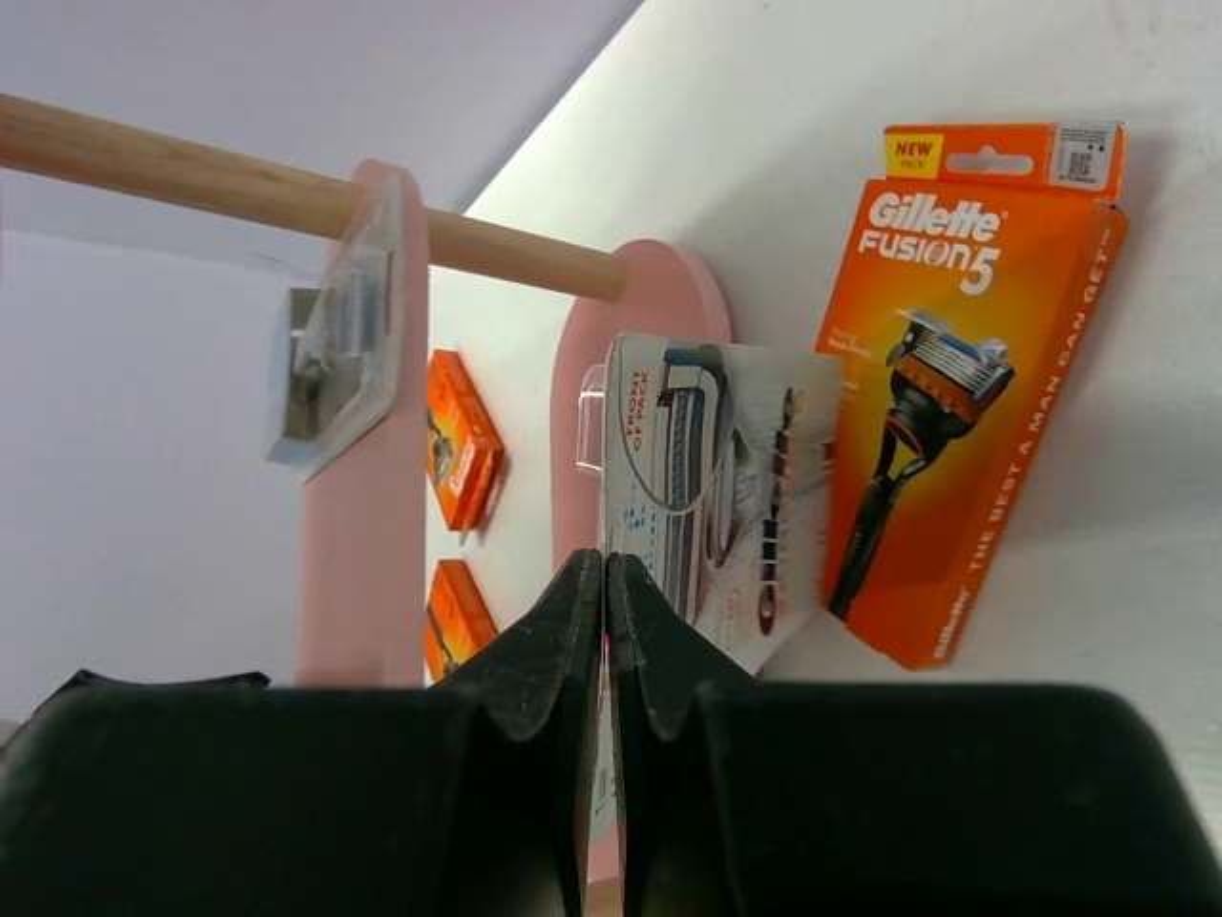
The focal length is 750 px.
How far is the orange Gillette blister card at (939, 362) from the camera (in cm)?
27.9
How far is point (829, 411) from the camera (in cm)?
30.5
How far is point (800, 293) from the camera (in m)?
0.372
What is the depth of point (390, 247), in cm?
30.5
